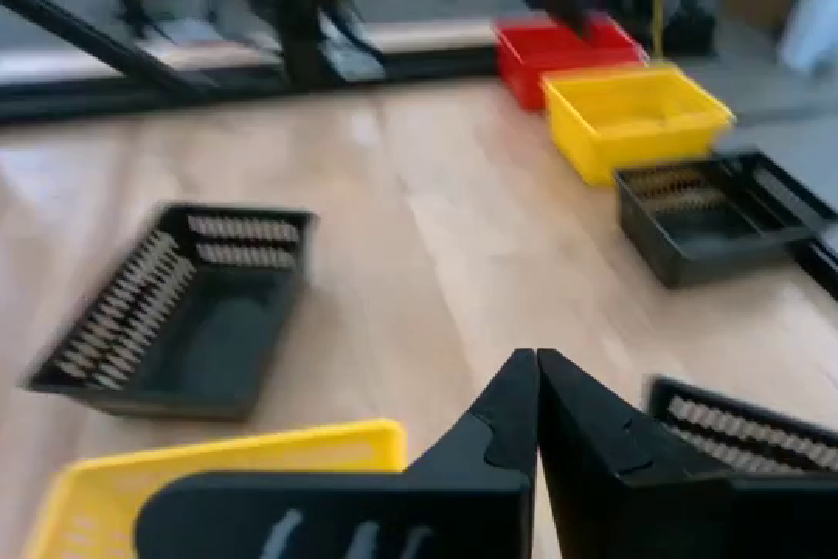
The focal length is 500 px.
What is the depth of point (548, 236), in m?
0.429
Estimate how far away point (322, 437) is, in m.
0.235
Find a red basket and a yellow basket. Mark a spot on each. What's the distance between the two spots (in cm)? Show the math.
Red basket: at (529, 38), depth: about 59.9 cm
Yellow basket: at (632, 115), depth: about 55.3 cm
Gap across the image: about 15.4 cm
Depth gap = 59.9 - 55.3 = 4.6 cm
Straight-line distance = sqrt(gap across the image^2 + depth gap^2) = sqrt(15.4^2 + 4.6^2) = 16.1 cm
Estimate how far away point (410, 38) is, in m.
0.670
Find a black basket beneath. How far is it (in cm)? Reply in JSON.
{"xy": [756, 440], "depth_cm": 27.0}
